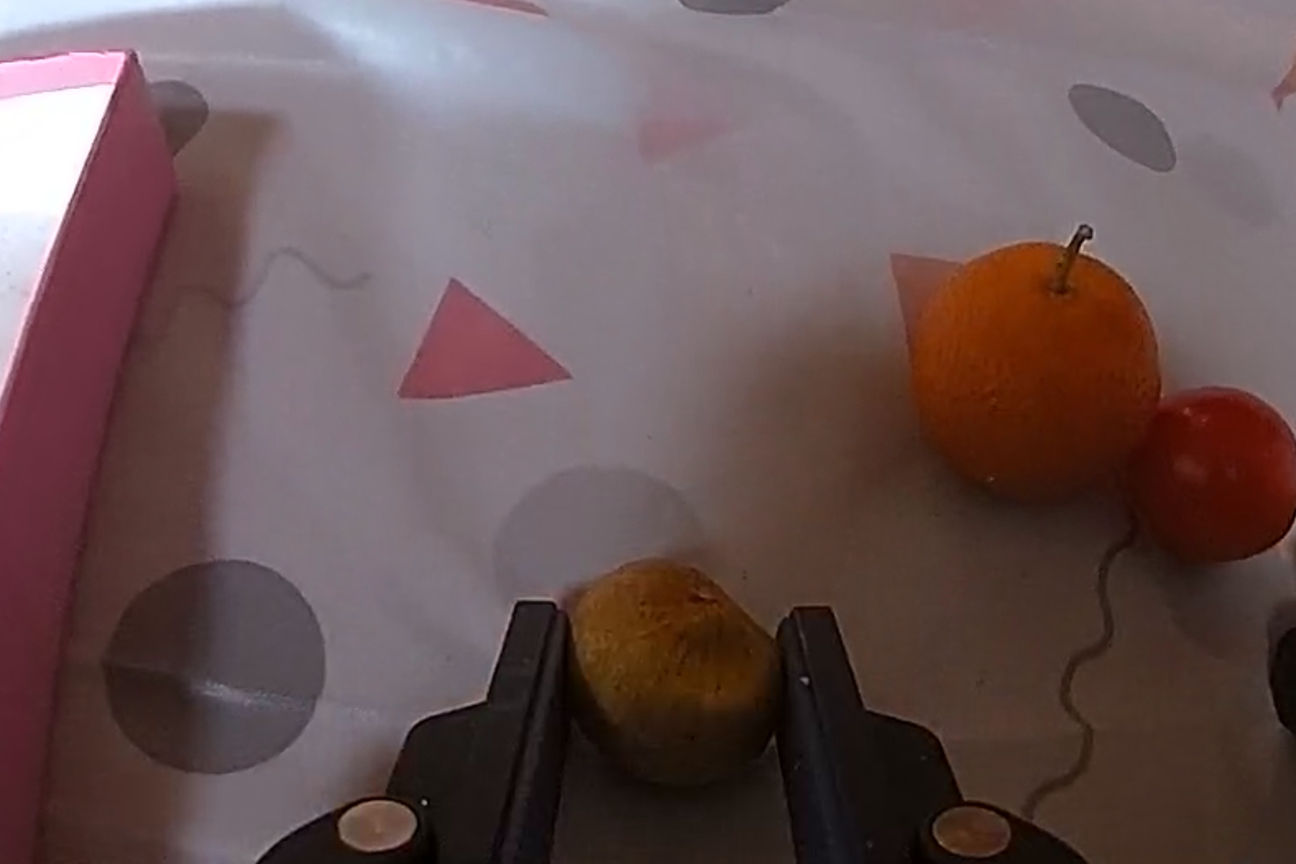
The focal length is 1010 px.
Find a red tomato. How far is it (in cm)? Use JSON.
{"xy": [1217, 467], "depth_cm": 13.6}
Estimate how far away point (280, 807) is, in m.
0.106
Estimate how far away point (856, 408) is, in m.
0.160
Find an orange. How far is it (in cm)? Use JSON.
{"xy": [1035, 355], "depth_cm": 13.3}
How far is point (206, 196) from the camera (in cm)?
17.2
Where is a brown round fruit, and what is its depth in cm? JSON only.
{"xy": [679, 680], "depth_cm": 10.5}
